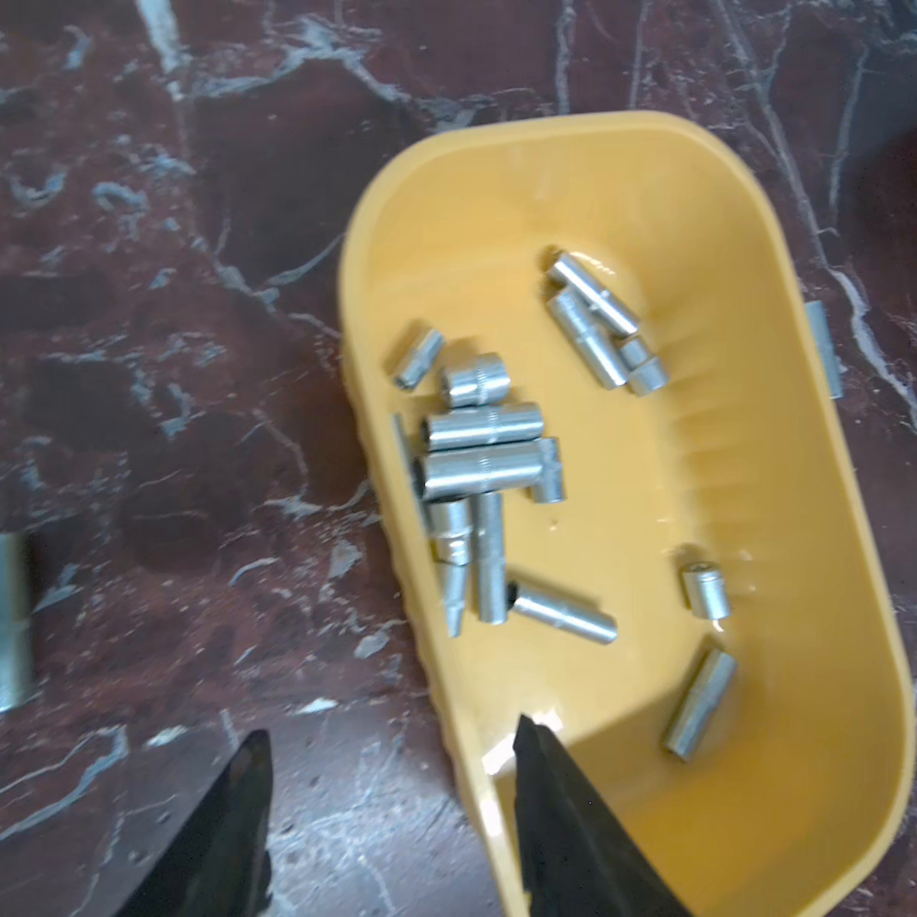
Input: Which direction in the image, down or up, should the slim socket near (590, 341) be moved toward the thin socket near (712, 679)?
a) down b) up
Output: a
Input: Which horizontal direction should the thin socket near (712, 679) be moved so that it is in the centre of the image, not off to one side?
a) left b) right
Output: a
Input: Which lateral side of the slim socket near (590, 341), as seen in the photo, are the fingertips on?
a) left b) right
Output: a
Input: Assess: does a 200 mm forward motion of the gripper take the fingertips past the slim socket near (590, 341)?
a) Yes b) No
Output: a
